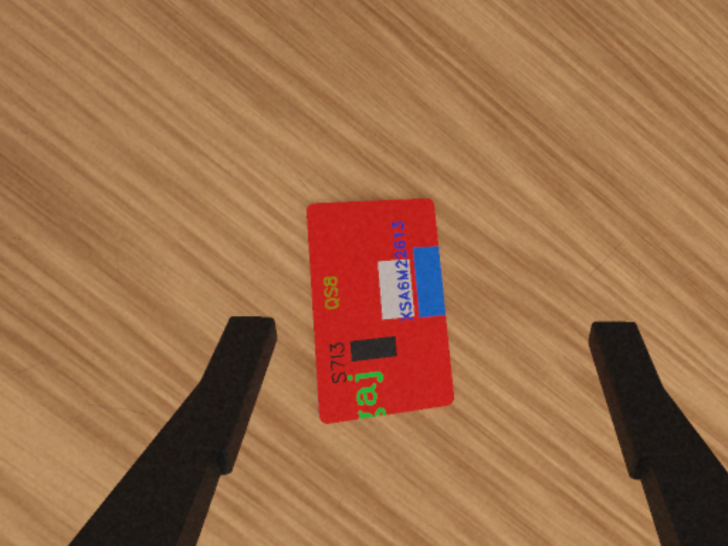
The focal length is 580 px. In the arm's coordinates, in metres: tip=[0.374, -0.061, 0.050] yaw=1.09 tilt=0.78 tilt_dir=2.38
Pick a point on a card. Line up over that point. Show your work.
Card: pixel (378, 308)
Spot straight below the gripper: (360, 331)
Error right in the image ≈ 0.007 m
Error up in the image ≈ 0.009 m
Image right, in the arm's axes = (cos(yaw), sin(yaw)) = (cos(1.09), sin(1.09)) = (0.462, 0.887)
Image up, in the arm's axes = (-sin(yaw), cos(yaw)) = (-0.887, 0.462)
Move = error right · image right + error up · image up = 0.007 · (0.462, 0.887) + 0.009 · (-0.887, 0.462) = (-0.005, 0.010) m
Goal = tip + move = (0.374, -0.061) + (-0.005, 0.010) = (0.369, -0.051) m
Length of the move = √((-0.005)² + 0.010²) = 0.011 m
Lined up to begin with (within 0.02 m)? 0.011 < 0.02, so yes
